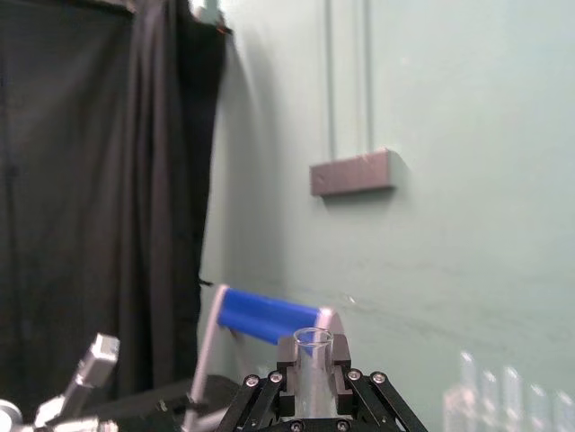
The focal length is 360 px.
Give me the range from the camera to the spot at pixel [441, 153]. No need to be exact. Relative to the camera, the spot at pixel [441, 153] sits at a depth of 769 millimetres.
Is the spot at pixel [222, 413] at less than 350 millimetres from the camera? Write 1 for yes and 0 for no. 0
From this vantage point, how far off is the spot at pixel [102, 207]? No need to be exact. From where the picture was taken, the spot at pixel [102, 207] is about 1171 millimetres away.
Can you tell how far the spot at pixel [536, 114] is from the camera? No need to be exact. In camera coordinates, the spot at pixel [536, 114] has a depth of 637 millimetres.
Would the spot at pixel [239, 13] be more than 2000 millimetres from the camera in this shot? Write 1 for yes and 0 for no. 0
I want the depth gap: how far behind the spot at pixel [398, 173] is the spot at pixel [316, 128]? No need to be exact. From the viewpoint, the spot at pixel [316, 128] is farther than the spot at pixel [398, 173] by approximately 208 millimetres.
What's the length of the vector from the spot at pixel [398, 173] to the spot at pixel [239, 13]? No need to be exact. The distance from the spot at pixel [398, 173] to the spot at pixel [239, 13] is 993 millimetres.
